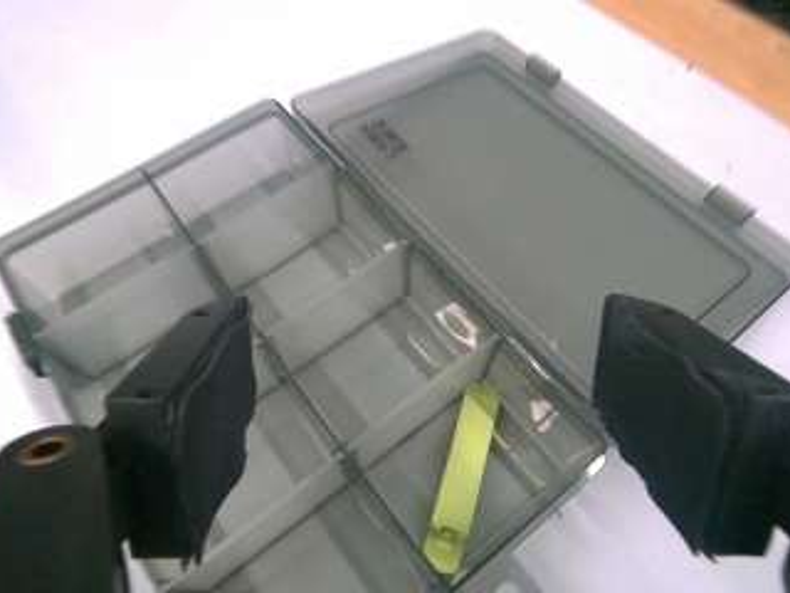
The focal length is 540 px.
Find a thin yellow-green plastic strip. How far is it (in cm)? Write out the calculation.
Position in the image: (462, 475)
Opposite edges: (441, 474), (482, 485)
Apparent span = √((482 − 441)² + (485 − 474)²) = 42 px
True span ≈ 1.4 cm
Depth = focal length × true span ÷ apparent span = 540 × 1.4 ÷ 42 = 18.0 cm
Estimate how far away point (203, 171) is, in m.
0.235
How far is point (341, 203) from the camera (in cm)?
23.8
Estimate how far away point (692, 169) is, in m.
0.265
